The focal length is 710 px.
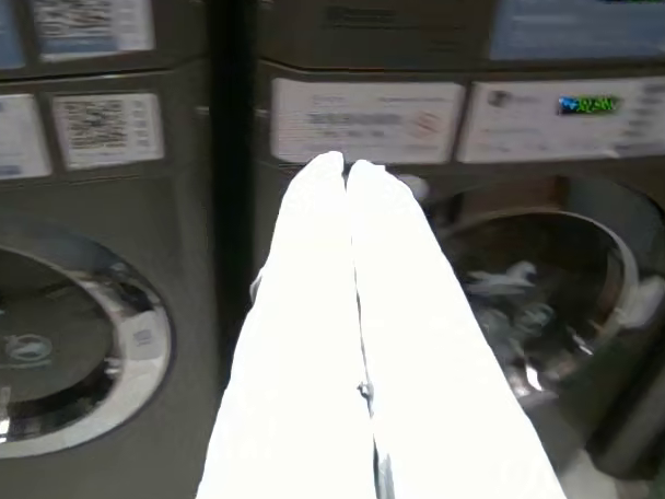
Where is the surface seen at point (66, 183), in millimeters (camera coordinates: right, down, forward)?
(-297, -74, 777)

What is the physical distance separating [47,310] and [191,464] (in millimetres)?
480

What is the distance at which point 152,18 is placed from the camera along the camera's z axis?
0.665 meters

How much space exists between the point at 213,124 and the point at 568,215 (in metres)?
0.473

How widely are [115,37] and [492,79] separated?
386 millimetres

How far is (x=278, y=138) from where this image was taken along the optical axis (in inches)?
31.29

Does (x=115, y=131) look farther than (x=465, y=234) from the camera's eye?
No

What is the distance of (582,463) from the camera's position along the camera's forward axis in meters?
1.568

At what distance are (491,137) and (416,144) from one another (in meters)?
0.085

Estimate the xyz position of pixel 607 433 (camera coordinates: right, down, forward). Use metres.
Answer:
(0.548, 0.369, 1.494)

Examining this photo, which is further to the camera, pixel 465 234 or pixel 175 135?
pixel 465 234

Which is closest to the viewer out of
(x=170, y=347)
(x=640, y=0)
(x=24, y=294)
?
(x=640, y=0)

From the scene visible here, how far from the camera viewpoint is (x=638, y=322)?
115.5 cm

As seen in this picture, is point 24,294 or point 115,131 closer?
point 115,131

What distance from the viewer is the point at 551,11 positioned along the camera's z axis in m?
0.711

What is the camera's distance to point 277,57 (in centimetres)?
72.4

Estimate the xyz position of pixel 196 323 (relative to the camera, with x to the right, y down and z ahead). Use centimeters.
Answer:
(-19.6, 10.4, 101.6)

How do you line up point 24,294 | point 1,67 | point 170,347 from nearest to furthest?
point 1,67, point 24,294, point 170,347

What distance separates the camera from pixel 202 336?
104.2cm

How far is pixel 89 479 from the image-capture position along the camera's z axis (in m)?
1.245

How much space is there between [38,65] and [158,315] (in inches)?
16.25

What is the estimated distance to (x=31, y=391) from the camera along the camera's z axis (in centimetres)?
105.7

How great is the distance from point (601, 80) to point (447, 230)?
0.252m
